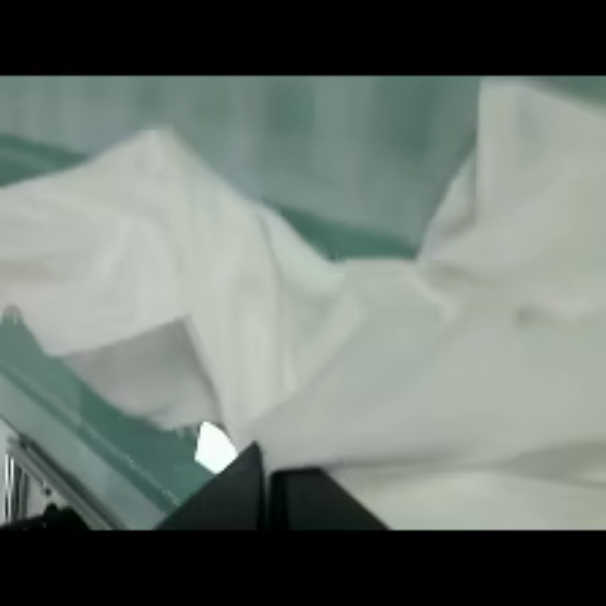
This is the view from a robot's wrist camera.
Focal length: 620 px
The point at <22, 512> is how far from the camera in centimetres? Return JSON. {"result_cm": 80}
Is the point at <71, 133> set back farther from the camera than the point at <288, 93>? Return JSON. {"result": true}
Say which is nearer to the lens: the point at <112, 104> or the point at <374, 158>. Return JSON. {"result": "point at <374, 158>"}
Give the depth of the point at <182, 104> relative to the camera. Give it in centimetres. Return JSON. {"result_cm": 46}
